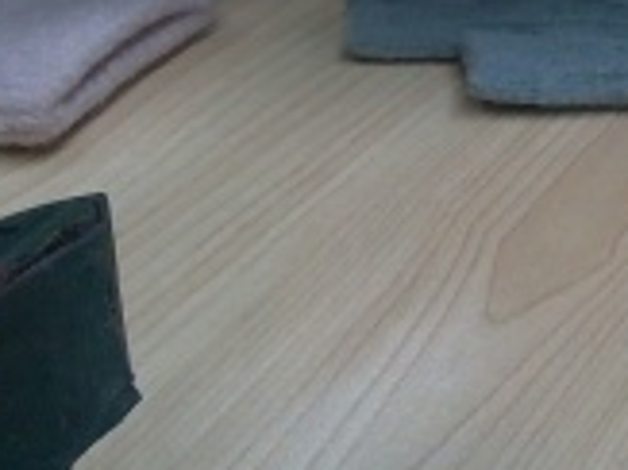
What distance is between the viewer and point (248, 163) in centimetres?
20.9

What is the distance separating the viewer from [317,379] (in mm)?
159

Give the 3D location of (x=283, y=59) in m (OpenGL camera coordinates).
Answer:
(-0.008, 0.051, -0.246)

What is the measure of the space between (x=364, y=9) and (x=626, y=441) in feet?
0.52

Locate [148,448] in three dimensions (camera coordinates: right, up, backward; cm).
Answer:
(-2.7, -3.6, -15.1)

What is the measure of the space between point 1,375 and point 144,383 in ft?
0.27

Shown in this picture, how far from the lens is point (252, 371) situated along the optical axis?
161 mm

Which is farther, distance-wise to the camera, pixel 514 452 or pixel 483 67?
pixel 483 67

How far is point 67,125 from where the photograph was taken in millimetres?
216

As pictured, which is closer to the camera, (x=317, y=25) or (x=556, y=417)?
(x=556, y=417)

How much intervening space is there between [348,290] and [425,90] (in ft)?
0.26

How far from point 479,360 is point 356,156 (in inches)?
2.77

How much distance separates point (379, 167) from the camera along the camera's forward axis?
0.21 m

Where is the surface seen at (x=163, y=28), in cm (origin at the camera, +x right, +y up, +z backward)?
(-4.1, 5.8, -24.3)

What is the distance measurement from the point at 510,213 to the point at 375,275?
0.04 meters

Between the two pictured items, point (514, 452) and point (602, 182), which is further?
point (602, 182)

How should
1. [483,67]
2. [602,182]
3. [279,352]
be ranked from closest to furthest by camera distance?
1. [279,352]
2. [602,182]
3. [483,67]

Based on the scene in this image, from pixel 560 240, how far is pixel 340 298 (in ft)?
0.17

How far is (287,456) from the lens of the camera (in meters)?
0.15

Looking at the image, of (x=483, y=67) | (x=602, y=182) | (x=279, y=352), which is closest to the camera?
(x=279, y=352)

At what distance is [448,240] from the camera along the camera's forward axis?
18.5cm

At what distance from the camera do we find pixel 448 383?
0.16 m

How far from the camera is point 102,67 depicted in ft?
0.74
